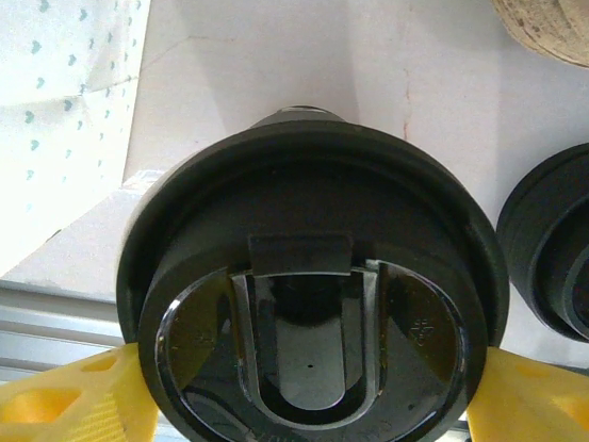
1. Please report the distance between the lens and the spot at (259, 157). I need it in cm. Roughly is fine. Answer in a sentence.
The estimated depth of the spot at (259, 157) from the camera is 9 cm.
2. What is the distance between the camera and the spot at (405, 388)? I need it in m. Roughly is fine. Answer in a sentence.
In this image, the depth of the spot at (405, 388) is roughly 0.09 m.
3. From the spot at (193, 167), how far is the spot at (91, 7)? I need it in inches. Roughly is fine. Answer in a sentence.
A straight line from the spot at (193, 167) to the spot at (91, 7) would be 3 in long.
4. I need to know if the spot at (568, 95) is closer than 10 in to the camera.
Yes.
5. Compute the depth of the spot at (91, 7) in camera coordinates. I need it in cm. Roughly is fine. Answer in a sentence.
The distance from the camera to the spot at (91, 7) is 13 cm.
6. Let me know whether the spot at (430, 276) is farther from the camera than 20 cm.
No.
